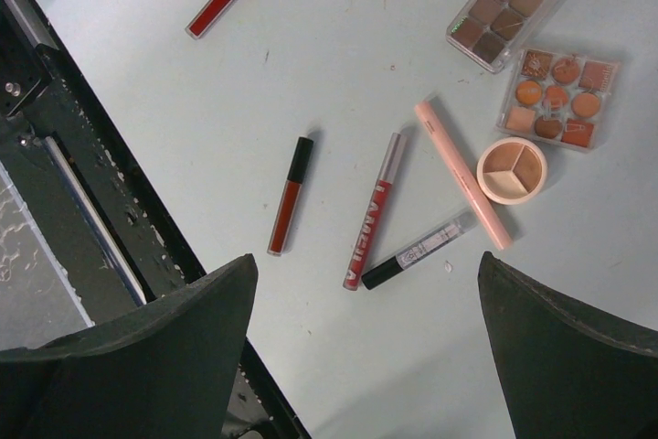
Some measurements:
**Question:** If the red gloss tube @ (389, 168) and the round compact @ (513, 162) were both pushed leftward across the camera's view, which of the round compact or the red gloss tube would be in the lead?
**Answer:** the red gloss tube

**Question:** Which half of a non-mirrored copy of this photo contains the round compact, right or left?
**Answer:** right

